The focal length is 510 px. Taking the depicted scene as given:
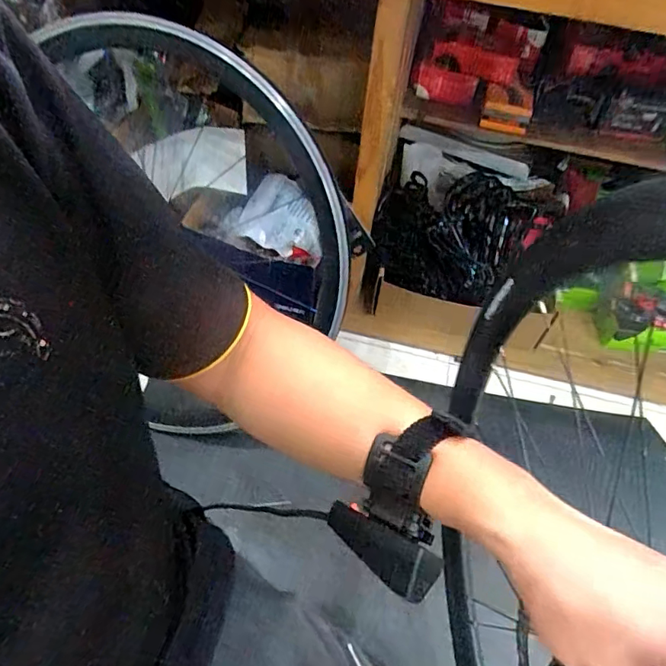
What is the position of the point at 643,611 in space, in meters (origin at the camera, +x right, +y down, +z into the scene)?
(0.133, 0.119, 0.218)

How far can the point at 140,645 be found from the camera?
15.25 inches

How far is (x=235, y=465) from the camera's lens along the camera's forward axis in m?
0.89

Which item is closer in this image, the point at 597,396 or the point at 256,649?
the point at 256,649

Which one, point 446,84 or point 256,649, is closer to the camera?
point 256,649

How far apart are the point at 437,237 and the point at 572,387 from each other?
1.432 feet

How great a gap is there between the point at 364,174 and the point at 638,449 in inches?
29.65

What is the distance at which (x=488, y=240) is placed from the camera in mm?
872

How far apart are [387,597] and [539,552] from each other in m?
0.61

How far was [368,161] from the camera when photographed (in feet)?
2.72

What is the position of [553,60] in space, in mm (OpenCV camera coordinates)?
(363, -448, 839)

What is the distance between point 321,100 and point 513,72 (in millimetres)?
324

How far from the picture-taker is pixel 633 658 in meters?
0.21

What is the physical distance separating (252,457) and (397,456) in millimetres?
649

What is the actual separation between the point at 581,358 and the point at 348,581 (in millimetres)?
592

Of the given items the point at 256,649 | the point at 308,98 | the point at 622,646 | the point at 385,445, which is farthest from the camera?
the point at 308,98

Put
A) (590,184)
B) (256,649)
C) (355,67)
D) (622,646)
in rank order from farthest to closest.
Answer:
1. (590,184)
2. (355,67)
3. (256,649)
4. (622,646)

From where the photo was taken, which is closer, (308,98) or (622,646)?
(622,646)

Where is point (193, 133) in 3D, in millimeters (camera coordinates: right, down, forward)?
(-231, -330, 844)

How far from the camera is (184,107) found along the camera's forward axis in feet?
2.98

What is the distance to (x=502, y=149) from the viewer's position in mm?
962

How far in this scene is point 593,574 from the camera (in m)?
0.23

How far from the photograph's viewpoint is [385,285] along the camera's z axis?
0.88m
